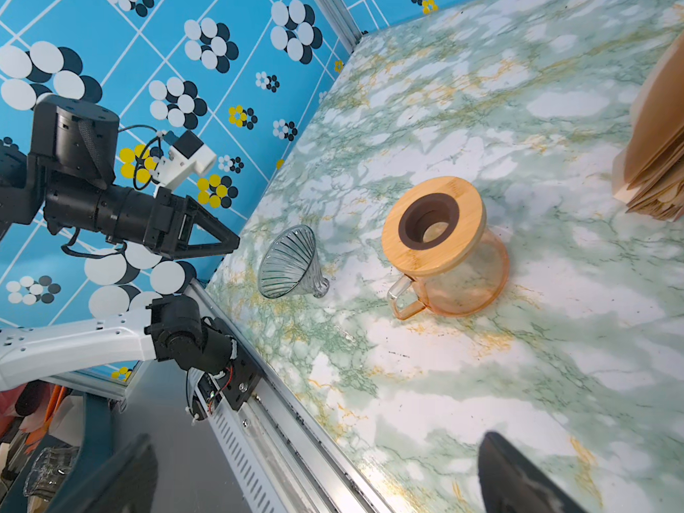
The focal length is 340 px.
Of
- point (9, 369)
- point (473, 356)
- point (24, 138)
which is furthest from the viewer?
point (24, 138)

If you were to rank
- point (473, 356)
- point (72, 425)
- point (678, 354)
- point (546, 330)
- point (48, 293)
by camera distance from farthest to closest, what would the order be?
1. point (72, 425)
2. point (48, 293)
3. point (473, 356)
4. point (546, 330)
5. point (678, 354)

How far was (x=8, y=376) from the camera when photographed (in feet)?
1.357

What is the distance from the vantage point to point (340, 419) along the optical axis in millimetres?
407

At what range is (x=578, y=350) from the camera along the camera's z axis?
30.6cm

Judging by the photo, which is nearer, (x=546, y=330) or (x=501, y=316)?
(x=546, y=330)

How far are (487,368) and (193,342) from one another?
0.390 meters

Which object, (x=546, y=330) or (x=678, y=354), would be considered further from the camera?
(x=546, y=330)

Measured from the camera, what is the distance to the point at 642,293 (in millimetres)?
300

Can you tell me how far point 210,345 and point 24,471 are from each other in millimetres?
515

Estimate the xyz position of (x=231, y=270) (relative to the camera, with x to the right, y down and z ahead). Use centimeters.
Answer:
(-24.0, 2.9, 73.0)

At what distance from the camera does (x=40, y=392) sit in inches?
32.01

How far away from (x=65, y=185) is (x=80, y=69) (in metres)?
0.408

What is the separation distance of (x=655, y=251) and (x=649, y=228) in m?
0.022

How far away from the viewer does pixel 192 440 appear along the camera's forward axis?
1.787ft

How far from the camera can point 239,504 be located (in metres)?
0.433

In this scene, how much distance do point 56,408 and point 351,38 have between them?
1144 millimetres

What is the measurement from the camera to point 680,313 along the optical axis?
0.920ft

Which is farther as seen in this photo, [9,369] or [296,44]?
[296,44]

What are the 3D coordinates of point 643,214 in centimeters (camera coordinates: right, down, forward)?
(26.5, -3.5, 32.6)

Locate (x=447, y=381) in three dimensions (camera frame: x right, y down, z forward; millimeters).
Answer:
(106, 119, 358)

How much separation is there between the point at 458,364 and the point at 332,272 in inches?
9.13

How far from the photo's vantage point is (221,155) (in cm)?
79.9
